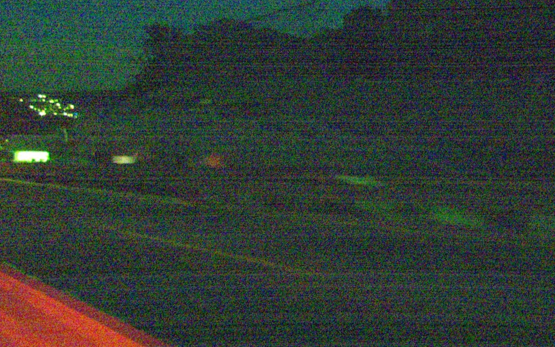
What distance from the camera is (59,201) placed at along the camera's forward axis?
1758 cm

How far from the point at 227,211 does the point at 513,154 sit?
54644mm

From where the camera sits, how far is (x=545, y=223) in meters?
8.51

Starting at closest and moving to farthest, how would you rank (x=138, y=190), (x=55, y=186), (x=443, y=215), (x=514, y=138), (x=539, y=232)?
(x=539, y=232), (x=443, y=215), (x=138, y=190), (x=55, y=186), (x=514, y=138)

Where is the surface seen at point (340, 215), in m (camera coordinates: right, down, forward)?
(1.37, 0.87, 11.00)

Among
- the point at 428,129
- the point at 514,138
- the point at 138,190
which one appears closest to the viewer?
the point at 138,190

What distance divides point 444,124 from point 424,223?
6842cm

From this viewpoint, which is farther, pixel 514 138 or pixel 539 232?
pixel 514 138

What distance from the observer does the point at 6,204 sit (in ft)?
56.0

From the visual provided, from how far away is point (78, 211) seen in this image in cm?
1429

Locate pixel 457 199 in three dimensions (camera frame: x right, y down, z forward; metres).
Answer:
(3.23, 0.45, 8.80)

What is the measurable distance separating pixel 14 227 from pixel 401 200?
313 inches

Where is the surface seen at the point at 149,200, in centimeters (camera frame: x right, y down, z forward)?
(-396, 81, 1713)

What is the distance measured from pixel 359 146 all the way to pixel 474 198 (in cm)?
6588

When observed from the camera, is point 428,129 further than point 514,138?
Yes

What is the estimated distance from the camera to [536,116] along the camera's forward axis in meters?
64.9

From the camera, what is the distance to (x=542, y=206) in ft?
25.0

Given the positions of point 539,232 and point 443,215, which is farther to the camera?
point 443,215

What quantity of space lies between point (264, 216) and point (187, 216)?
5.96ft

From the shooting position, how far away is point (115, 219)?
39.7 ft

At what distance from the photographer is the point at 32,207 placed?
1575 centimetres

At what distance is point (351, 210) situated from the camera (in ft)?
39.2

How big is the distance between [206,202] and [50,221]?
4839mm
